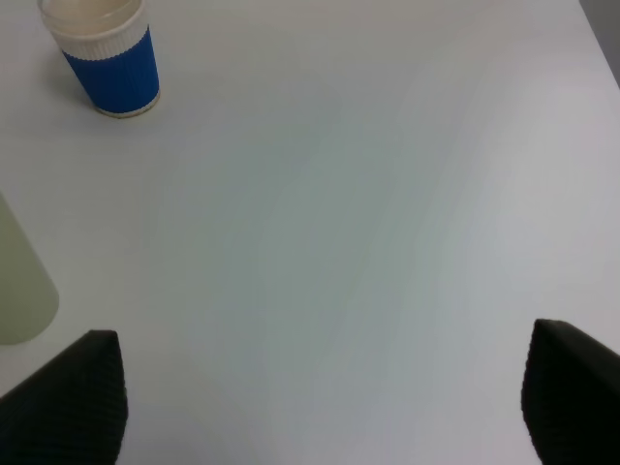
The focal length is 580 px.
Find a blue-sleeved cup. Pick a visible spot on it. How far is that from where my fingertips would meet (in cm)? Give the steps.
Where the fingertips would meet: at (330, 386), depth ~ 12.0 cm
Blue-sleeved cup: at (102, 36), depth ~ 41.1 cm
Ahead = object depth - fingertip depth = 41.1 - 12.0 = 29.1 cm
Right of the fingertips ~ -14.8 cm
Down from the fingertips ~ -17.0 cm
Straight-line distance = sqrt(ahead**2 + right**2 + down**2) = sqrt(29.1**2 + (-14.8)**2 + (-17.0)**2) = 36.8 cm
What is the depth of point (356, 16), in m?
0.56
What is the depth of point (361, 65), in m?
0.52
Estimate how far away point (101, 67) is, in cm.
43.4
